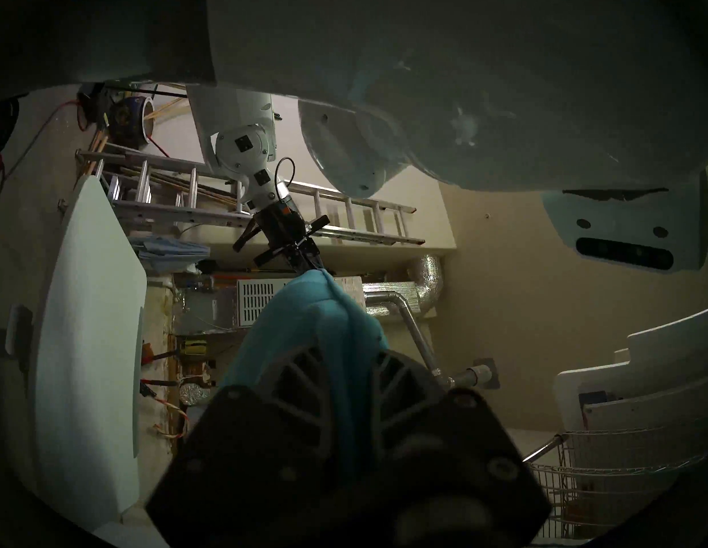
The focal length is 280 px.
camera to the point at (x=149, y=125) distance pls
Its depth is about 192.3 cm.
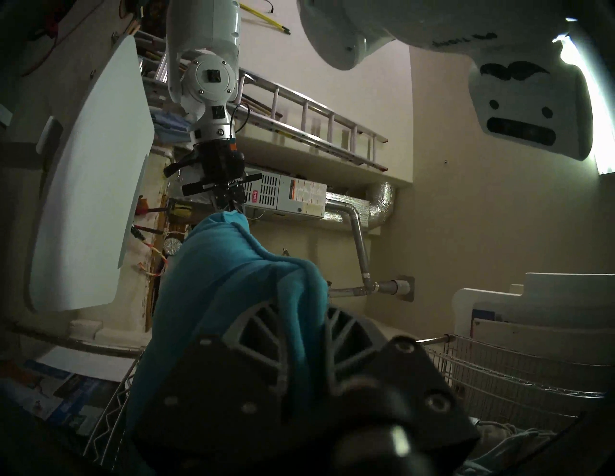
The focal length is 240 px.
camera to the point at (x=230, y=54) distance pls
Its depth is about 32.1 cm.
